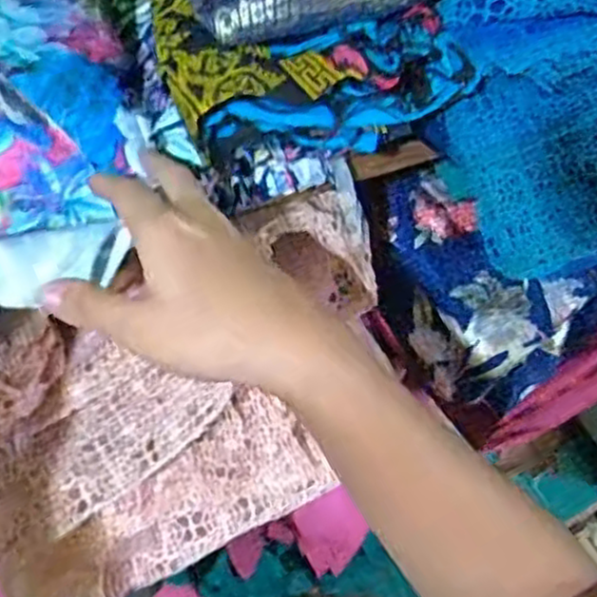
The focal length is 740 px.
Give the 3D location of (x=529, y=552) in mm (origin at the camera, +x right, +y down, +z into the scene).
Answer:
(106, 115, 342)

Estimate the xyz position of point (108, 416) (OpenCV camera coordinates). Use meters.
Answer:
(-0.120, 0.074, 0.496)

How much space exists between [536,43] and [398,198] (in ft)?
0.682

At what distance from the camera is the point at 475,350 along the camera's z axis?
0.567 meters

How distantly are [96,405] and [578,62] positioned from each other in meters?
0.375

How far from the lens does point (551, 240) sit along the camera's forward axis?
44.9 centimetres

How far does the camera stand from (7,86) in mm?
383

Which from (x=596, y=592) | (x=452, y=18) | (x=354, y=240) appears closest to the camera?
(x=596, y=592)

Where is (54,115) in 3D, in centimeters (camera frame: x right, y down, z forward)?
(-12.5, -9.5, 38.7)

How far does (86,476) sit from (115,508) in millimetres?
53

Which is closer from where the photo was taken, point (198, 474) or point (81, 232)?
point (81, 232)

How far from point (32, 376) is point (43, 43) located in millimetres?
208

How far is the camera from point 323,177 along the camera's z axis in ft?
1.501

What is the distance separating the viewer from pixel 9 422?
486mm

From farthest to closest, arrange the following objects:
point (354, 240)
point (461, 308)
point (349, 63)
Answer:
point (461, 308) > point (354, 240) > point (349, 63)

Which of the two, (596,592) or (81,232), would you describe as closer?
(596,592)

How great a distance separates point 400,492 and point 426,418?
0.112 ft

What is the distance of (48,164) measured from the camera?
38.2 cm

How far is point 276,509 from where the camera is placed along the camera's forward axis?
541 mm

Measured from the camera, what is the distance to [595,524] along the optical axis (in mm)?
1455

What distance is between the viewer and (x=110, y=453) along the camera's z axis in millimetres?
471

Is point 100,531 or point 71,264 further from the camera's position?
point 100,531

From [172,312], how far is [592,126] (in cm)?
27.8
